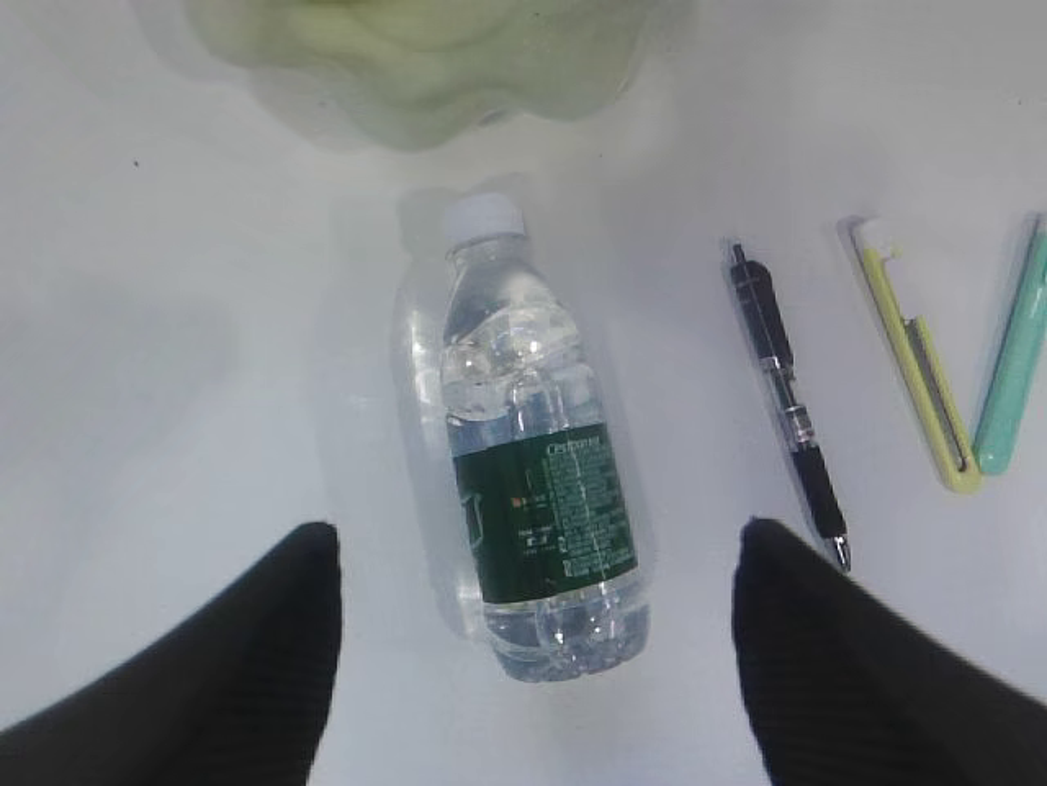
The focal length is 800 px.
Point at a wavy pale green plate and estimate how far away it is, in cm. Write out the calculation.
Position in the image: (427, 67)
Edge pixels: (252, 75), (630, 75)
Size in pixels = 630 - 252 = 378 px
True size ≈ 16.4 cm
Distance from the camera = focal length * true size / size in pixels = 800 * 16.4 / 378 = 34.7 cm
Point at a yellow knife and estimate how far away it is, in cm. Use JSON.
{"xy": [916, 351], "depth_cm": 36.2}
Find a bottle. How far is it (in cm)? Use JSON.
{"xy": [524, 444], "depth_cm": 27.7}
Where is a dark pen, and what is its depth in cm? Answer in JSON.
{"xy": [789, 402], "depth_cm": 34.5}
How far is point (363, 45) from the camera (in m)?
0.346
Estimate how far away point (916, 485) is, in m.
0.357
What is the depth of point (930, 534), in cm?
35.5
